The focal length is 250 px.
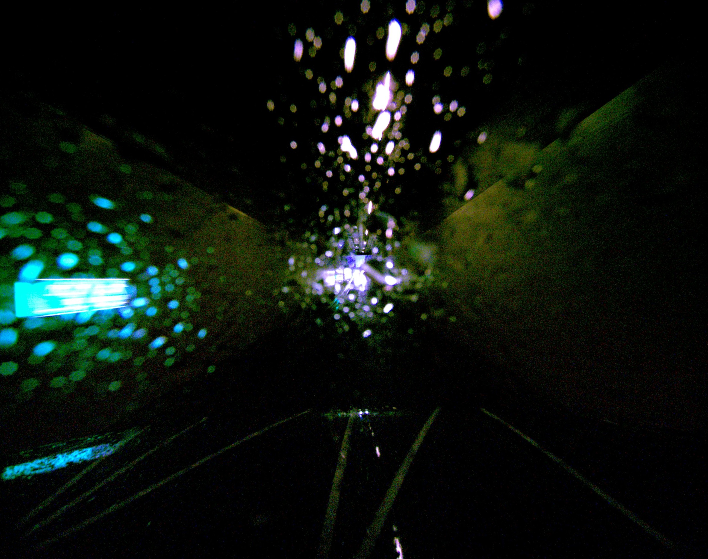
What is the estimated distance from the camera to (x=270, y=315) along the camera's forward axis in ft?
23.6

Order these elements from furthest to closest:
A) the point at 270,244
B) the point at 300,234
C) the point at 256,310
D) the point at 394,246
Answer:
1. the point at 394,246
2. the point at 300,234
3. the point at 270,244
4. the point at 256,310

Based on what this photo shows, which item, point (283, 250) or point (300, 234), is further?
point (300, 234)

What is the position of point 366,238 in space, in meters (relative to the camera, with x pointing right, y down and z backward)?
(1.07, -3.98, -22.82)

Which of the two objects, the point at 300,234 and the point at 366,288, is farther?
the point at 366,288

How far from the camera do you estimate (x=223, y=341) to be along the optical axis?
4.78 m

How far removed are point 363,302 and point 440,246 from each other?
30.3 feet

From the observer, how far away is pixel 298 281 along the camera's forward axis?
1048cm

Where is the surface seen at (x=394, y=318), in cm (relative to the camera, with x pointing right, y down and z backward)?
(155, 144, -1002)

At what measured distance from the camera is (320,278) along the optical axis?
16.1 meters

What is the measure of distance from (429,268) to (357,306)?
6480 millimetres

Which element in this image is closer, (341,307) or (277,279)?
(277,279)

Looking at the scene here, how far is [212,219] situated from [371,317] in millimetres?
7118

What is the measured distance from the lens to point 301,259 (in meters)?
11.1

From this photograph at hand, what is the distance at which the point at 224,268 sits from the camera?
4.81 meters

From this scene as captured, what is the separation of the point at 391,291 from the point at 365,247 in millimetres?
14446

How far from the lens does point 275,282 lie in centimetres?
767

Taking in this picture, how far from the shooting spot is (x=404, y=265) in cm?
1274

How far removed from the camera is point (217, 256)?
455 cm

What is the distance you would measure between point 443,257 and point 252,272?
16.1 ft

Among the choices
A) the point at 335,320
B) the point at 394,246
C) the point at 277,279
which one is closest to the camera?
the point at 277,279

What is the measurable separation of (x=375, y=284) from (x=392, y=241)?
15.2 metres

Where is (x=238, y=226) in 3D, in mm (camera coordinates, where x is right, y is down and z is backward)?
(-2534, -1207, -5382)
